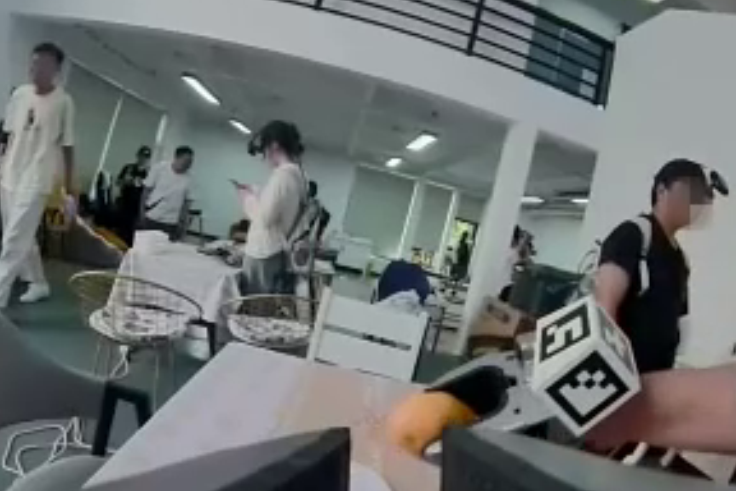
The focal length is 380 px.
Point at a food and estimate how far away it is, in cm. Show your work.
Position in the image: (415, 425)
Edge pixels: (391, 438), (458, 400)
Size in pixels = √((458 − 391)² + (438 − 400)²) = 77 px
Physical size ≈ 7.1 cm
Distance = focal length × physical size ÷ size in pixels = 380 × 7.1 ÷ 77 = 35.0 cm
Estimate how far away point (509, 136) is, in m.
3.61
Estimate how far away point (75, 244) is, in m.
4.12
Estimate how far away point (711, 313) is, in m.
2.15
